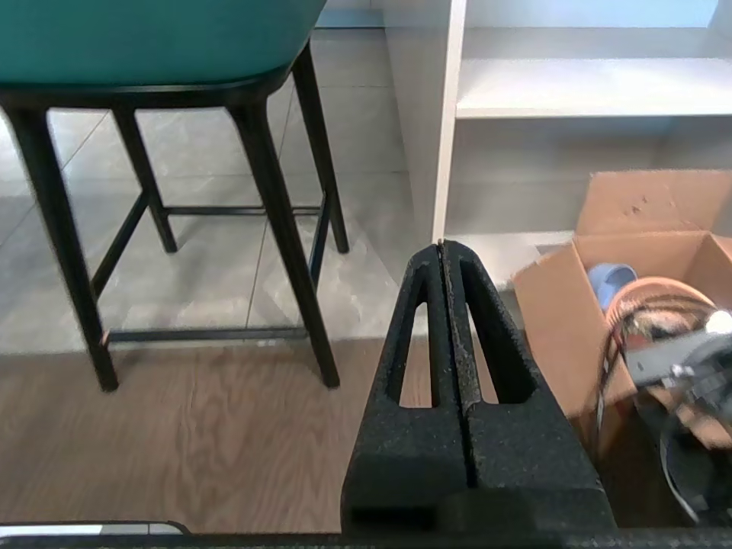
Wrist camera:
- Which is the more distant of the spot at pixel (332,24) and the teal stool at (119,34)?
(A) the teal stool at (119,34) (B) the spot at pixel (332,24)
- B
- Where along the depth axis is the spot at pixel (635,385), counting from the camera?
(A) 39.5 inches (B) 26.3 inches
- B
- Is the distance from the camera to the spot at pixel (555,279) greater than the distance to the spot at pixel (183,245)?
(A) No (B) Yes
- A
- Can you tell how far the spot at pixel (142,274) is from the camera?
(A) 30.2 inches (B) 13.6 inches (C) 45.0 inches (D) 20.2 inches
- C
- Which object has the greater depth, the spot at pixel (319,402) or the spot at pixel (561,158)?
(A) the spot at pixel (561,158) (B) the spot at pixel (319,402)
- A
- Work out how far the teal stool at (119,34) is from the spot at pixel (635,385).
(A) 52.9 inches (B) 16.2 inches (C) 8.9 inches (D) 29.2 inches
- D
